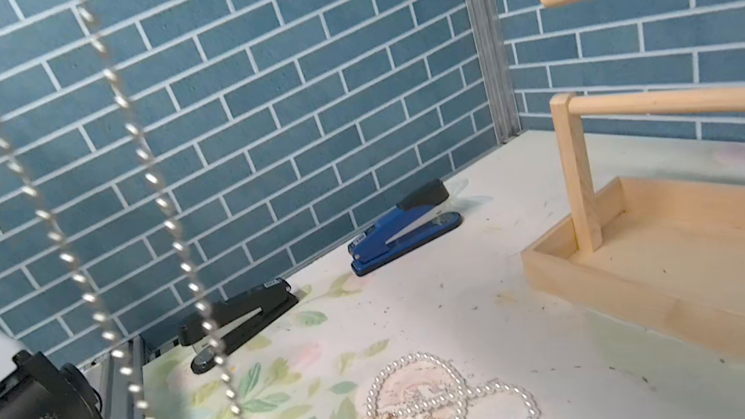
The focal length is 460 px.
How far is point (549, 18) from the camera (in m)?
0.700
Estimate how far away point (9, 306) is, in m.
0.636
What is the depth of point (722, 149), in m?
0.518
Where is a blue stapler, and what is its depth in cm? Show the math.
Location: (414, 221)
Edges: (351, 254), (442, 204)
Apparent size = sqrt((442 - 351)^2 + (254 - 204)^2) = 104 px
True size: about 13.4 cm
Distance from the camera = focal length * true size / apparent size = 460 * 13.4 / 104 = 59.3 cm
